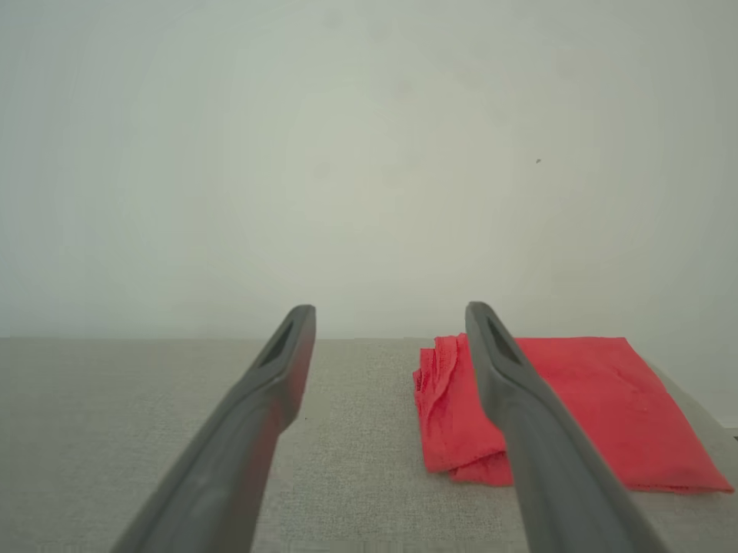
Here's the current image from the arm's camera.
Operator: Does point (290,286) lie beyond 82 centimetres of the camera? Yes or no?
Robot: no
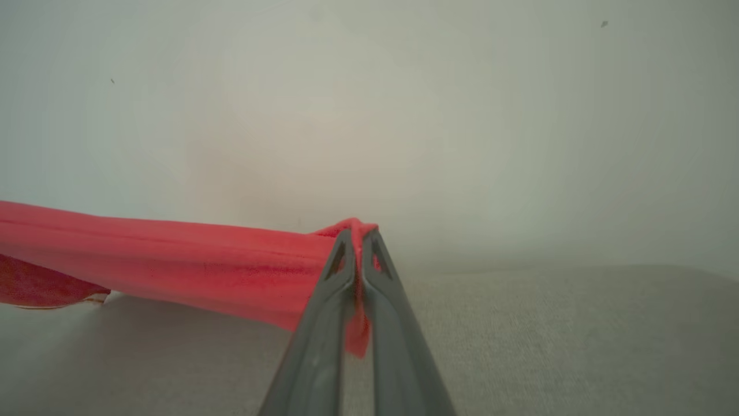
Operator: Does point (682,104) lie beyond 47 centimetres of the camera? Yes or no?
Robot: no
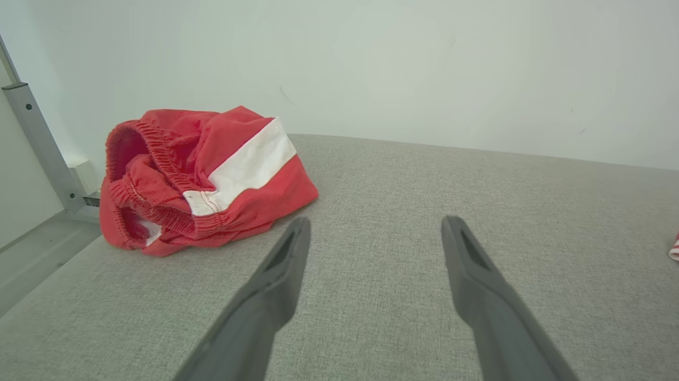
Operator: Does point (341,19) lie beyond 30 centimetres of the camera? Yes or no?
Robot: yes
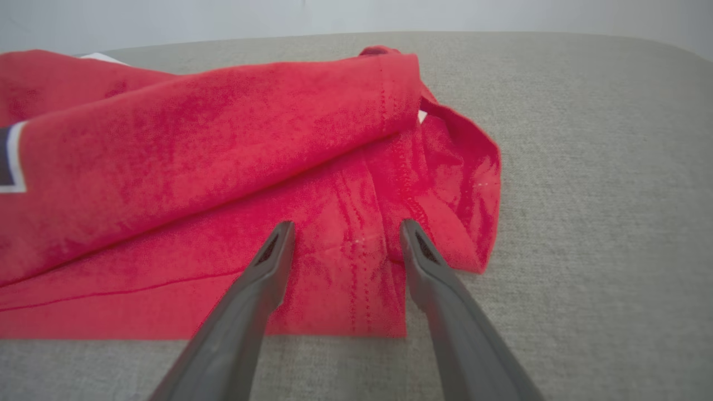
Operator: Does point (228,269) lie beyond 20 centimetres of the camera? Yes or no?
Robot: no
